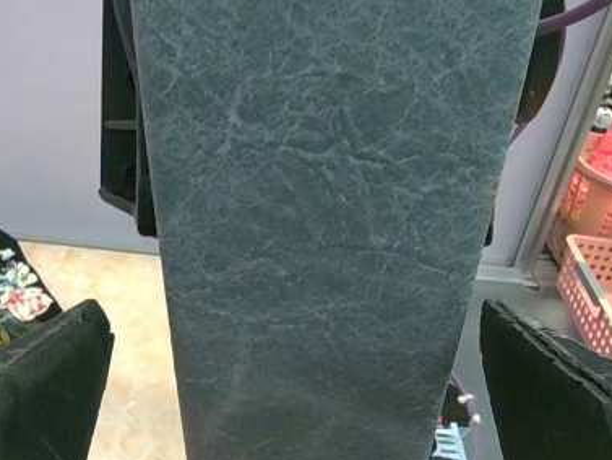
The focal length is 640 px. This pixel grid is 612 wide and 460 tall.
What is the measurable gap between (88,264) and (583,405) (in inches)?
32.17

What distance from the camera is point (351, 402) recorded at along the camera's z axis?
15.5cm

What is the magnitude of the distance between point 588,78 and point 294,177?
31.80 inches

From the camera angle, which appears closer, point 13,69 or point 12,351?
point 12,351

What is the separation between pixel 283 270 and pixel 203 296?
0.018 metres

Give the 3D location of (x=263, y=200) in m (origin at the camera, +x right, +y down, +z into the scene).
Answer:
(-0.008, -0.005, 0.120)

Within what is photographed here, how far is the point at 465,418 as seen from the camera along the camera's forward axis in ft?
2.287

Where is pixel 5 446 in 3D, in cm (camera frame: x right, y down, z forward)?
(-4.6, 3.3, 9.6)

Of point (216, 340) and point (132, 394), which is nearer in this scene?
point (216, 340)

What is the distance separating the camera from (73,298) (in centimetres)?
77.9

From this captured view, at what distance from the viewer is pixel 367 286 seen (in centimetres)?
13.4

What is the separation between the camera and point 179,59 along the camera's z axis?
0.337ft

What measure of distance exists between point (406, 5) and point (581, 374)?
0.064 meters

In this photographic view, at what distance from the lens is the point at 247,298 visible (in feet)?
0.440

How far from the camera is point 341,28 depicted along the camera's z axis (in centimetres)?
10.1

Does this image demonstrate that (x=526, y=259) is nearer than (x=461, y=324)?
No

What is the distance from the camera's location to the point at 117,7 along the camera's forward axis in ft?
0.569

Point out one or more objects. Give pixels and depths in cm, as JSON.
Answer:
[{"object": "grey-blue case", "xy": [331, 169], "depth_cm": 11.6}]
